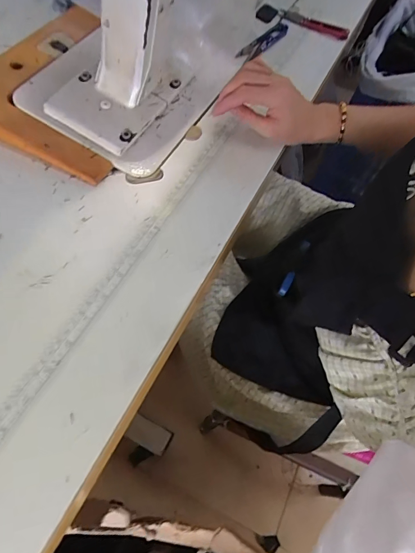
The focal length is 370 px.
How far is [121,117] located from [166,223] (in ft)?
0.45

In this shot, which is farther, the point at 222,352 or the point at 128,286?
the point at 222,352

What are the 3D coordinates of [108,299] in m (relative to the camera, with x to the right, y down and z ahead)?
(-0.090, 0.021, 0.333)

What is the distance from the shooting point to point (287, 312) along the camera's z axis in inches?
19.13

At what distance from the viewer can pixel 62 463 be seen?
0.27m

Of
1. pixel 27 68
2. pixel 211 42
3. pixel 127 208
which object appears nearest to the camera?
pixel 127 208

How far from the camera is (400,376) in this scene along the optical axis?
0.780 ft

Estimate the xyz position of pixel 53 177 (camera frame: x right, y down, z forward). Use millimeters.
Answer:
(-163, -105, 388)

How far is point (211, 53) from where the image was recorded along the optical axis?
1.591ft

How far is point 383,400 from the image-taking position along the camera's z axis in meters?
0.25

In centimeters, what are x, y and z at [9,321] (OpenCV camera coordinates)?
(-16.8, 3.8, 31.2)

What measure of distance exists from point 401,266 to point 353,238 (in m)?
0.06

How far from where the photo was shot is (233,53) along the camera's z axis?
1.658ft

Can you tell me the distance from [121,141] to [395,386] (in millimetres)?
349

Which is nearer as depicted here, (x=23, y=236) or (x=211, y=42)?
(x=23, y=236)

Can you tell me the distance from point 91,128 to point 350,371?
35.5cm

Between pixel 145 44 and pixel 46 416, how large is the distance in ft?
1.16

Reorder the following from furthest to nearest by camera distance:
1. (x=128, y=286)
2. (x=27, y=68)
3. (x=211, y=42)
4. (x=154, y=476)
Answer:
(x=154, y=476) > (x=211, y=42) > (x=27, y=68) > (x=128, y=286)

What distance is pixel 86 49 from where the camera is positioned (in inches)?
18.06

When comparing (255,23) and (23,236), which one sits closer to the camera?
(23,236)

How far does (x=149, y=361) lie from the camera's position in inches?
12.18

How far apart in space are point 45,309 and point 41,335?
0.91 inches

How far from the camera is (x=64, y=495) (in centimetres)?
26.0
